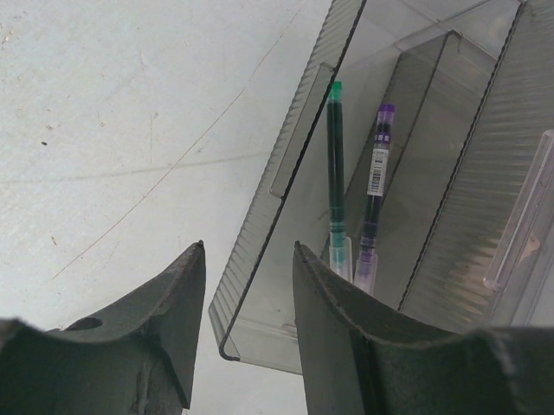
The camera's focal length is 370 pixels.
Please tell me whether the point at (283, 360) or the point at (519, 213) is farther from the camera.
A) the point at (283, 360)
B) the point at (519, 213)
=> A
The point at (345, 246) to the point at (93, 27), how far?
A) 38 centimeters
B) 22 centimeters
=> B
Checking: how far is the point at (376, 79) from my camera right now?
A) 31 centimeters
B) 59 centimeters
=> A
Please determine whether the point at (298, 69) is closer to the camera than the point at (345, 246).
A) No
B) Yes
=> A
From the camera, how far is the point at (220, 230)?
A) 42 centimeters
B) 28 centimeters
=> B
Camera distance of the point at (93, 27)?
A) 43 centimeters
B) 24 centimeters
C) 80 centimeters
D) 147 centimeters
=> B
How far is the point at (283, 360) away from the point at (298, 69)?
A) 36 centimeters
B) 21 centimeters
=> B
